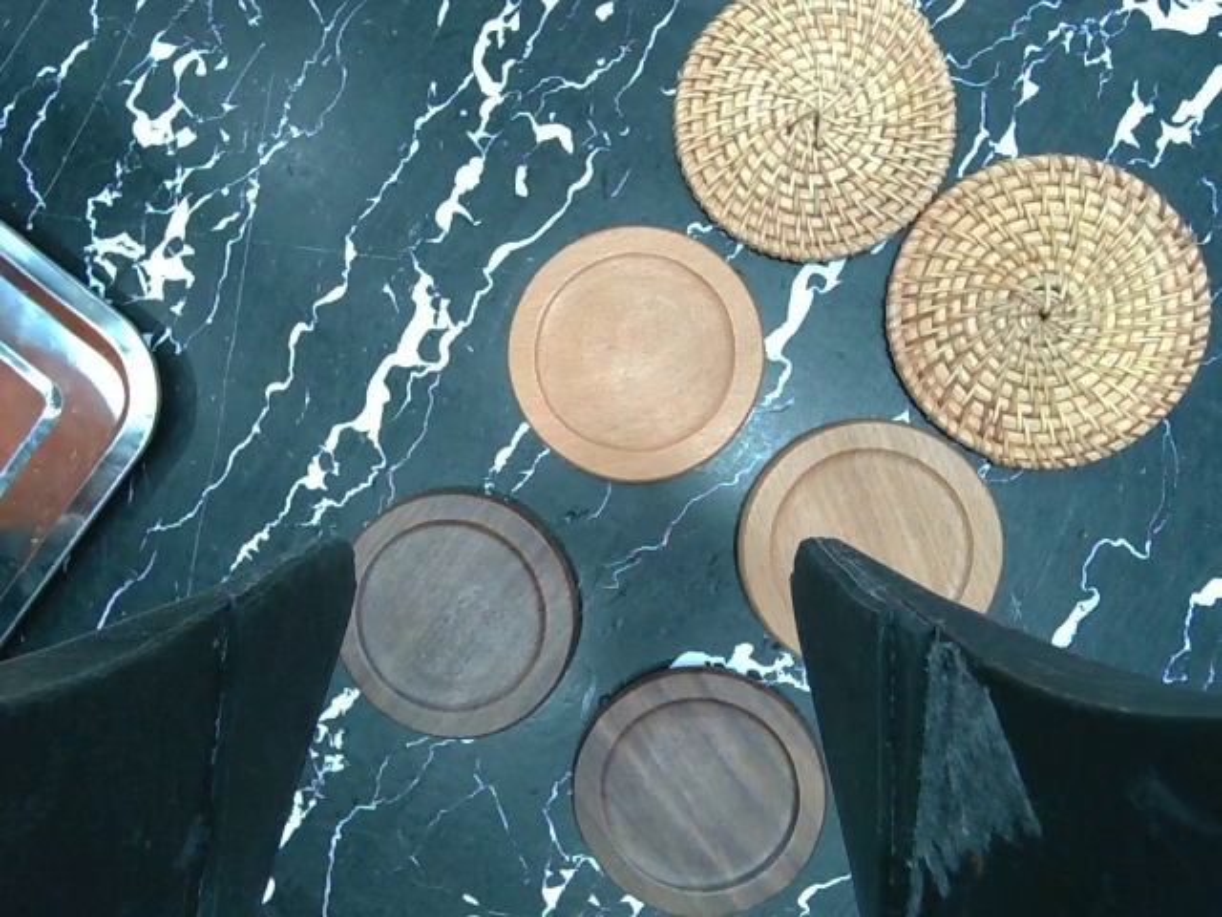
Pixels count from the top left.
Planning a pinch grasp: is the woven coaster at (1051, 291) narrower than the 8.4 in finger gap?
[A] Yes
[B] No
A
